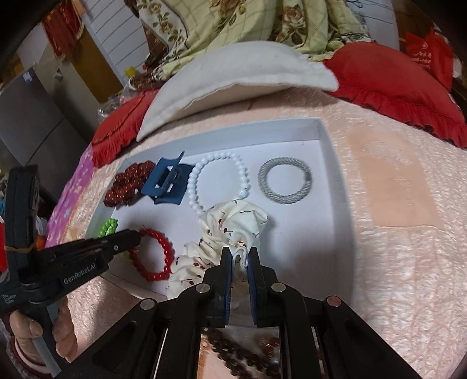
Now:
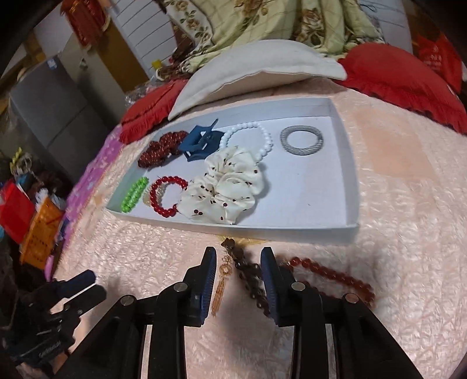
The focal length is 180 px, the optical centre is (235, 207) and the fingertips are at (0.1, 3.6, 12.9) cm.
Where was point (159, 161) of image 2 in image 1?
[125, 201]
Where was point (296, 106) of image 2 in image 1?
[278, 129]
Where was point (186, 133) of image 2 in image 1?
[153, 166]
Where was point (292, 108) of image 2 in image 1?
[273, 132]
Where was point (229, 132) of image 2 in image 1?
[199, 165]
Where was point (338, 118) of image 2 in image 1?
[328, 142]
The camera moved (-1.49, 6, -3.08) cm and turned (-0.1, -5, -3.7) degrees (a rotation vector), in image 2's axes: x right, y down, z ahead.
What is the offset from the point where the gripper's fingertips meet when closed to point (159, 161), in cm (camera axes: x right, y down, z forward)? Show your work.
In image 1: (125, 201)
Lens distortion: too large to triangulate
Estimated depth ≈ 28.2 cm
Right of the camera ≈ -13.0 cm
Down from the camera ≈ -7.8 cm
Offset = (right, down, depth) - fingertips = (-13.0, -7.8, 28.2) - (0.1, 3.6, 12.9) = (-13.1, -11.4, 15.3) cm
Is that point where the fingertips would close? no
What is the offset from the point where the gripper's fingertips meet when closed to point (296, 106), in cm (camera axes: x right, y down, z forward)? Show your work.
In image 1: (278, 129)
Lens distortion: too large to triangulate
Estimated depth ≈ 22.8 cm
Right of the camera ≈ 9.2 cm
Down from the camera ≈ -15.1 cm
Offset = (right, down, depth) - fingertips = (9.2, -15.1, 22.8) - (0.1, 3.6, 12.9) = (9.1, -18.7, 9.9) cm
Is that point where the fingertips would close? no
